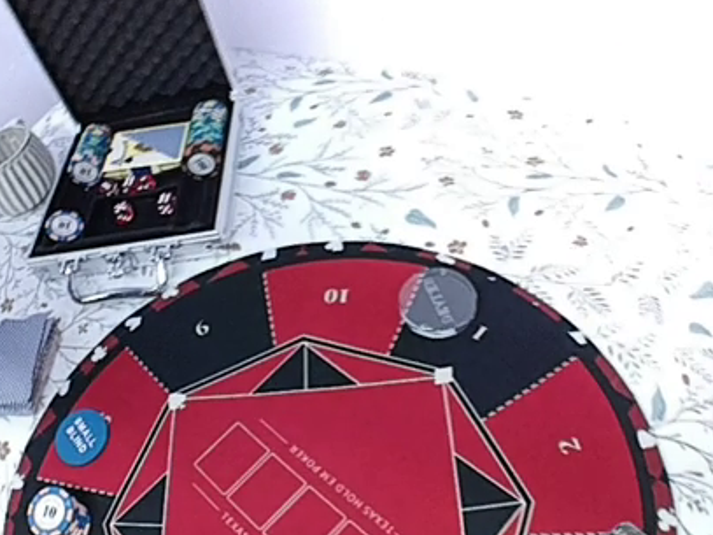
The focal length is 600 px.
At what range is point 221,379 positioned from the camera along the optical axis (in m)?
0.446

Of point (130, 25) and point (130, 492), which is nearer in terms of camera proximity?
point (130, 492)

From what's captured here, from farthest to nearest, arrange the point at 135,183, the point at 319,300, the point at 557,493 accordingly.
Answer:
the point at 135,183 → the point at 319,300 → the point at 557,493

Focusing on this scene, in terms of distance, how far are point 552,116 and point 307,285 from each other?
318mm

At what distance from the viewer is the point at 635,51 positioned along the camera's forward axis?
0.521 m

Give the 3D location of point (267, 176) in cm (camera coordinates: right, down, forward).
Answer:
(-8.9, -9.1, 58.9)

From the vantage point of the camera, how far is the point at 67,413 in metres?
0.439

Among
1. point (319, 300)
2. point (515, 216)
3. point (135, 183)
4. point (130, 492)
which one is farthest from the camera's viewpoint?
point (135, 183)

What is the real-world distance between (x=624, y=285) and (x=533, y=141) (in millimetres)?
189

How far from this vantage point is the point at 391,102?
63.9 centimetres

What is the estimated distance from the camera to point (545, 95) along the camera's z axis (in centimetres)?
61.4

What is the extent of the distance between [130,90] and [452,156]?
356mm

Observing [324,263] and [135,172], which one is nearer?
[324,263]

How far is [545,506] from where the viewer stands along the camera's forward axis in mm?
354

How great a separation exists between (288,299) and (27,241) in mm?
321

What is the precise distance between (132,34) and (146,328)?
0.993 ft

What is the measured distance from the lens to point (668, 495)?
342 mm

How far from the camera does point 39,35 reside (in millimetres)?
532

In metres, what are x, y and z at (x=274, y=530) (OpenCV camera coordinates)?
(-0.053, 0.174, 0.367)

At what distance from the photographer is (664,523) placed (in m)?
0.330

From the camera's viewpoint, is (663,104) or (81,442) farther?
(663,104)

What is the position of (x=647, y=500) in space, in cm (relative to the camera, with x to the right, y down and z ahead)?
(19.3, 15.3, 34.3)

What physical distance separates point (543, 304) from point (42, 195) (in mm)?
532
